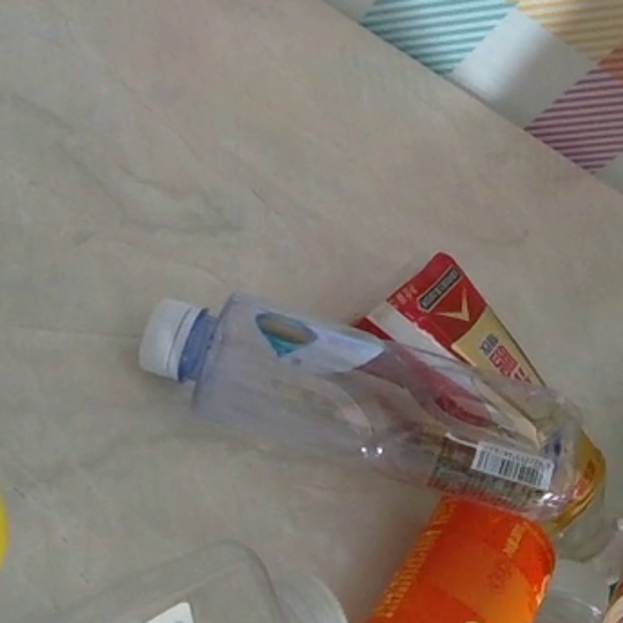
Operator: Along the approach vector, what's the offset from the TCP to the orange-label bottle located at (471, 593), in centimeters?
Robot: ~11.8 cm
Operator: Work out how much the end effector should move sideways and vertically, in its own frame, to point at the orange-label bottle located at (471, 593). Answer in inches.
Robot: 1.8 in right, 6.9 in down
